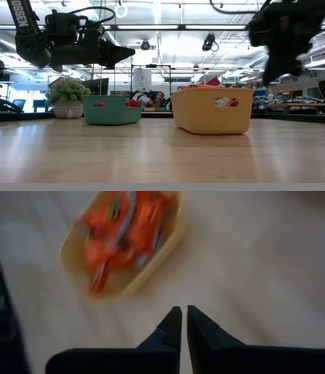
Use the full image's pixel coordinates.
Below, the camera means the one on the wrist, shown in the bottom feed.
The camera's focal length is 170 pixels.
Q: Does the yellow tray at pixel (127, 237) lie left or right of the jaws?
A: Left
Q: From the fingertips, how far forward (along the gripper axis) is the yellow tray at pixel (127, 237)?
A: 8.0cm
